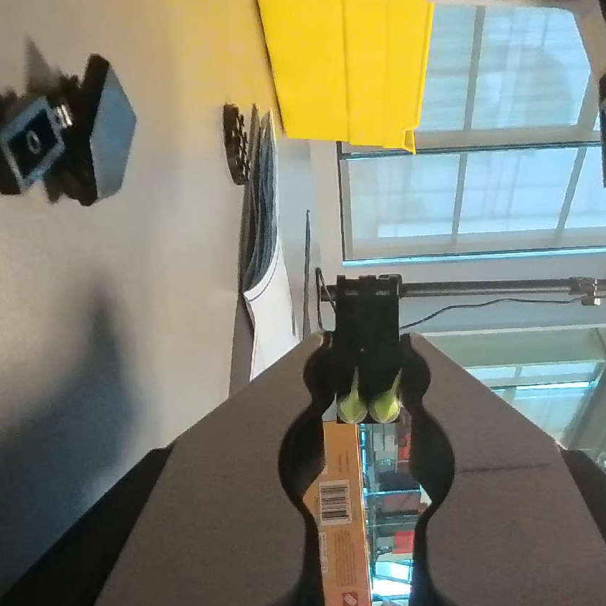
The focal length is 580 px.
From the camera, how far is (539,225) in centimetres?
359.4

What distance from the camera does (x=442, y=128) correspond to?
126.21 inches

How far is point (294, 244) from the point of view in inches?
20.15

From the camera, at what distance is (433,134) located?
3236mm

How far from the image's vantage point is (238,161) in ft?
0.832

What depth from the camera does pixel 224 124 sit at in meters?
0.249

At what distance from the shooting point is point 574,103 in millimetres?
3083

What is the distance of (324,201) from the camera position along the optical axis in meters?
3.474

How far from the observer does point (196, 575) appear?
72 mm

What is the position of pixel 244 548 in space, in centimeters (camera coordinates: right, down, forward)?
(-0.7, 3.4, 7.5)
